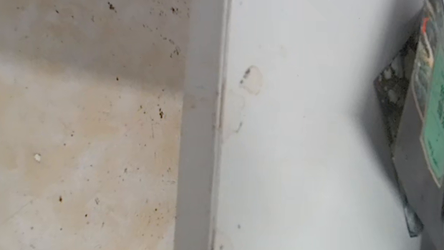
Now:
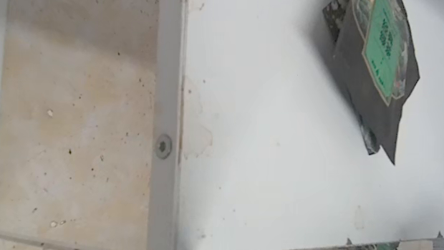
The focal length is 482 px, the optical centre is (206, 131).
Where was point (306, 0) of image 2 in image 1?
[357, 75]
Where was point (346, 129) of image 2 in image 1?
[390, 215]
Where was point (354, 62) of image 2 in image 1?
[411, 153]
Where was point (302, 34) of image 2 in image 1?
[350, 119]
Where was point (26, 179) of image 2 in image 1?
[9, 238]
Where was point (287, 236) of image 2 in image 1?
out of view
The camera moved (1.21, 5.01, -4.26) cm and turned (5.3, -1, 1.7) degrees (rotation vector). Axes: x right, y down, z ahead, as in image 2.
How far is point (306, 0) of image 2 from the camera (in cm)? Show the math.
Same point in image 1: (357, 75)
Lens distortion: small, but non-square pixels can throw off triangulation
Depth ≈ 21.4 cm
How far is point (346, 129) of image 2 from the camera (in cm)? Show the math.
Same point in image 1: (390, 215)
Lens distortion: small, but non-square pixels can throw off triangulation
Depth ≈ 23.6 cm
